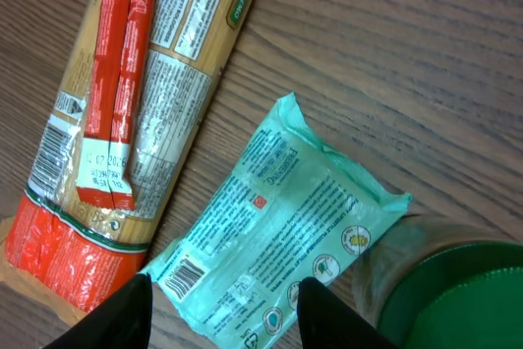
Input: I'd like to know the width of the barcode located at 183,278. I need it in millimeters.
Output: 13 mm
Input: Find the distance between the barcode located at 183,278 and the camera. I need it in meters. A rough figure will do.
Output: 0.16 m
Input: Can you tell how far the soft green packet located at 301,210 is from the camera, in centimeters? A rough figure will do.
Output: 15 cm
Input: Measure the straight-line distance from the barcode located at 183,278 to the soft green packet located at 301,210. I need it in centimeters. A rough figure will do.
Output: 7 cm
